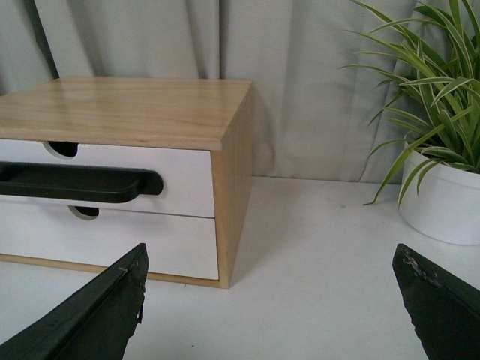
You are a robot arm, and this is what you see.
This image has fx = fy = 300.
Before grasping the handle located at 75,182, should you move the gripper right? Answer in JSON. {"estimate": false}
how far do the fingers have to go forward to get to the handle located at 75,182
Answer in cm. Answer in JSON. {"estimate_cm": 19.1}
